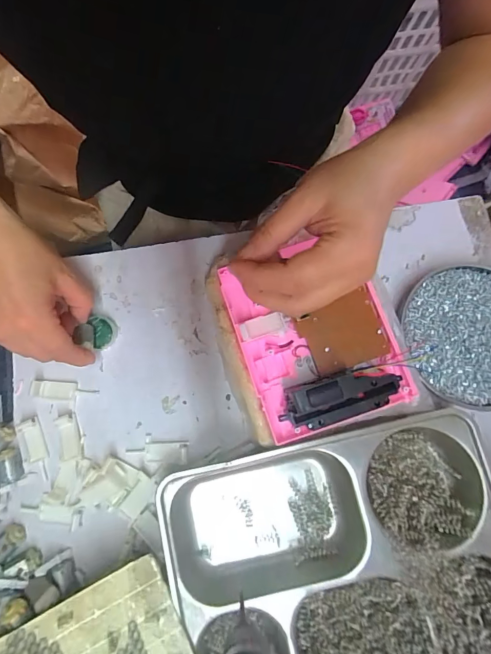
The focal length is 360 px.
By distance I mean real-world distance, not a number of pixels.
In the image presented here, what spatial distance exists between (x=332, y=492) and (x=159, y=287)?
253 millimetres

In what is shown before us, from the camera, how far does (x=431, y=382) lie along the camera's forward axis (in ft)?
1.18

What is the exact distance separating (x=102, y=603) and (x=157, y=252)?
0.998ft

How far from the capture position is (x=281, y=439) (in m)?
0.34

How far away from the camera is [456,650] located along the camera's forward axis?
32.6 centimetres

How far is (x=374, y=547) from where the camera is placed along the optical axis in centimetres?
33.1

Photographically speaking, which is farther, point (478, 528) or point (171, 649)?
point (478, 528)

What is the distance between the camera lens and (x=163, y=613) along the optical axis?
305 millimetres

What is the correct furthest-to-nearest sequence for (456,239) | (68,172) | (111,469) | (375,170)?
(68,172)
(456,239)
(111,469)
(375,170)

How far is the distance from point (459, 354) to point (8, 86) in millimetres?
939

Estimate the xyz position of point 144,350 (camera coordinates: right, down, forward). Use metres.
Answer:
(-0.105, 0.020, 0.364)

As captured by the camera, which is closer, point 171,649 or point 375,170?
point 375,170

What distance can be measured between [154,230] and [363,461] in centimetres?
34.6

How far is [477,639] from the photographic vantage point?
1.070 ft

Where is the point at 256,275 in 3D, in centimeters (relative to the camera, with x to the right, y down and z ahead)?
(0.5, -3.4, 22.6)

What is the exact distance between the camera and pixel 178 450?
1.162 feet

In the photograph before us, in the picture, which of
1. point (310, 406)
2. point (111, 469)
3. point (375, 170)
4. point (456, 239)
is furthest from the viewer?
point (456, 239)

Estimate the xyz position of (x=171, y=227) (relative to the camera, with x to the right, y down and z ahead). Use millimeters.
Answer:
(-98, -132, 450)

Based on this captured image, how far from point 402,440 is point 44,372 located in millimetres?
346

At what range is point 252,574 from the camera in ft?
1.13

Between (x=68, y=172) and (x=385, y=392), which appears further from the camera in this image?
(x=68, y=172)

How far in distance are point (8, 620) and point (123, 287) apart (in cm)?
28.3

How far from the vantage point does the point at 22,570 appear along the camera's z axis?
322 mm
